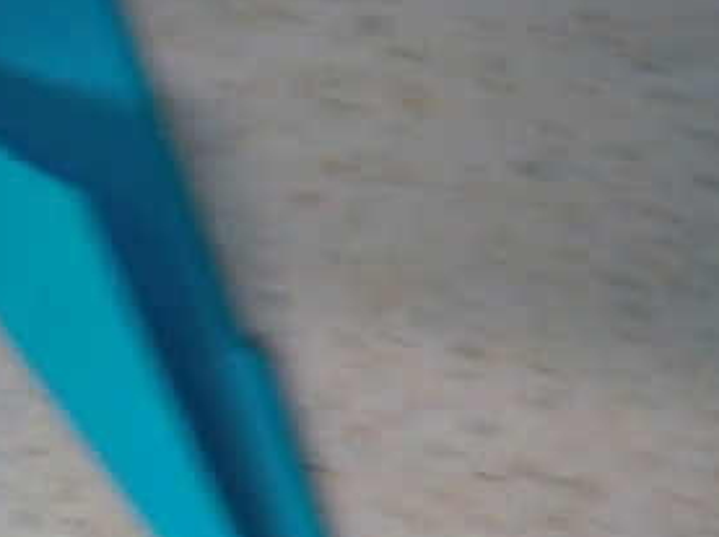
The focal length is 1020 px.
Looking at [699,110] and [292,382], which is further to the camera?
[292,382]

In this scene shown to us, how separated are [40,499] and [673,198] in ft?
0.462

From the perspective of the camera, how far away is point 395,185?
179 millimetres

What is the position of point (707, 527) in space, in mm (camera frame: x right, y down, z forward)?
(53, 39, 150)

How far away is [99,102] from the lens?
206 millimetres

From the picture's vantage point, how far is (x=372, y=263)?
18.0 cm

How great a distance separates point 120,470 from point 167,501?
0.047 ft

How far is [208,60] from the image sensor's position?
200 mm

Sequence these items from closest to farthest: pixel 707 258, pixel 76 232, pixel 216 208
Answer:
pixel 707 258
pixel 76 232
pixel 216 208

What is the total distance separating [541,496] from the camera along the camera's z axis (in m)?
0.163

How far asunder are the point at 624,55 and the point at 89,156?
105mm

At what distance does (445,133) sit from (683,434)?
6.4 cm

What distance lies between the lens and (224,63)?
0.198 metres

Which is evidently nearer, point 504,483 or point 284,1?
point 504,483

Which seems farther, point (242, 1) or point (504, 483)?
point (242, 1)

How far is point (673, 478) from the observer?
0.153 metres

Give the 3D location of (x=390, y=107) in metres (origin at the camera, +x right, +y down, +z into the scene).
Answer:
(0.005, -0.028, 0.181)

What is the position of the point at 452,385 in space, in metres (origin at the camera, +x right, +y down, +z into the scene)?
(0.016, 0.020, 0.171)

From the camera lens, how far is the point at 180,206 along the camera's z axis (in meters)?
0.196

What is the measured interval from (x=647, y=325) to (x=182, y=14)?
10.8cm

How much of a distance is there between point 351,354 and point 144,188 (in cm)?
5.4

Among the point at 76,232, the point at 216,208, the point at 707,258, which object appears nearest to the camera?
the point at 707,258

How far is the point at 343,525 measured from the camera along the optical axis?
178 mm
